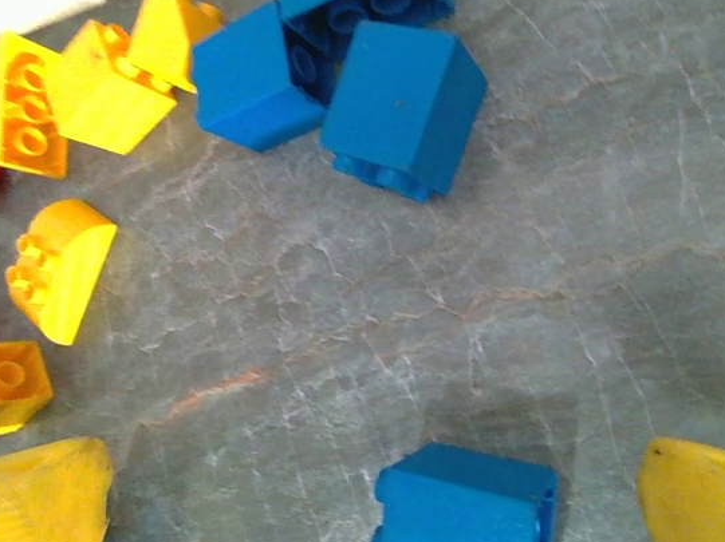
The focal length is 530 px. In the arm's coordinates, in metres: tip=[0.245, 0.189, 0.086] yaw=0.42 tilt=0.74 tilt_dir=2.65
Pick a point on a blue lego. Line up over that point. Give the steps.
Blue lego: at (468, 515)
Spot straight below the gripper: (494, 408)
Error right in the picture ≈ 0.003 m
Error up in the picture ≈ -0.021 m
Picture right, in the arm's axes = (cos(yaw), sin(yaw)) = (cos(0.42), sin(0.42)) = (0.913, 0.408)
Picture up, in the arm's axes = (-sin(yaw), cos(yaw)) = (-0.408, 0.913)
Move = error right × picture right + error up × picture up = 0.003 × (0.913, 0.408) + (-0.021) × (-0.408, 0.913) = (0.011, -0.018) m
Target = tip + move = (0.245, 0.189) + (0.011, -0.018) = (0.256, 0.171) m
Distance to move = √(0.011² + (-0.018)²) = 0.021 m
Lined up before the move (within 0.02 m)? 0.021 ≥ 0.02, so no
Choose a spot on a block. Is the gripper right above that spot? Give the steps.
Block: at (412, 87)
Spot straight below the gripper: (494, 408)
Error right in the picture ≈ -0.010 m
Error up in the picture ≈ 0.089 m
Picture right, in the arm's axes = (cos(yaw), sin(yaw)) = (cos(0.42), sin(0.42)) = (0.913, 0.408)
Picture up, in the arm's axes = (-sin(yaw), cos(yaw)) = (-0.408, 0.913)
Move = error right × picture right + error up × picture up = -0.010 × (0.913, 0.408) + 0.089 × (-0.408, 0.913) = (-0.045, 0.077) m
Target = tip + move = (0.245, 0.189) + (-0.045, 0.077) = (0.200, 0.266) m
Distance to move = √((-0.045)² + 0.077²) = 0.089 m
Lined up (within 0.02 m)? 0.089 ≥ 0.02, so no
